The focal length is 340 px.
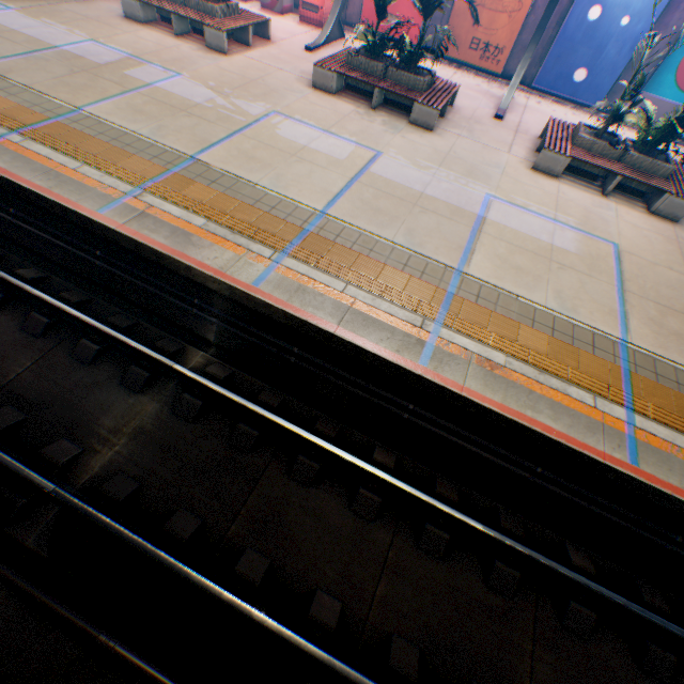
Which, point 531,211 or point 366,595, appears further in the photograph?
point 531,211

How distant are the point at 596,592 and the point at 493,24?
17280 millimetres

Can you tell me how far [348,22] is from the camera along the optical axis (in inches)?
573

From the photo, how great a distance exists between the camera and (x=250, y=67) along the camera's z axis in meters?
10.5

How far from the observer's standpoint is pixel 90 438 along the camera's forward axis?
4.82 metres

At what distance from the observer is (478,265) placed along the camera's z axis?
6.52 meters

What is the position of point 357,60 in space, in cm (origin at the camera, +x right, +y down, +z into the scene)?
(45, -823, 999)

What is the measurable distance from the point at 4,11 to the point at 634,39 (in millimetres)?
19808

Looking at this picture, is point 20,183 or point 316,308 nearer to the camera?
point 316,308

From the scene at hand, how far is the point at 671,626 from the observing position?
428cm

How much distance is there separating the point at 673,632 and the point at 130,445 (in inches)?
294

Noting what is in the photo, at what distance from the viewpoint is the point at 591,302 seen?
6.41 metres

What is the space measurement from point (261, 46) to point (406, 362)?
13.2m

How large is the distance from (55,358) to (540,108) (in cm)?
1672

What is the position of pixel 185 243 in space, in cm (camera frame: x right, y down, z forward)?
(-259, -164, 566)

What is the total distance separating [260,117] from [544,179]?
7.69m

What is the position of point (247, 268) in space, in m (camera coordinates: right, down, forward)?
(-1.53, -1.19, 5.55)

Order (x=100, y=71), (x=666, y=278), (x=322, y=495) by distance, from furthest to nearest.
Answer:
1. (x=100, y=71)
2. (x=666, y=278)
3. (x=322, y=495)

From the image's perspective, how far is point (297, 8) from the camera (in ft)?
49.1

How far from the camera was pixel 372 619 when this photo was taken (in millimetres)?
4141

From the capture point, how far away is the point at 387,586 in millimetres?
4363

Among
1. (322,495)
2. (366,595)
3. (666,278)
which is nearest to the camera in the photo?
(366,595)

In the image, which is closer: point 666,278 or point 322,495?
point 322,495
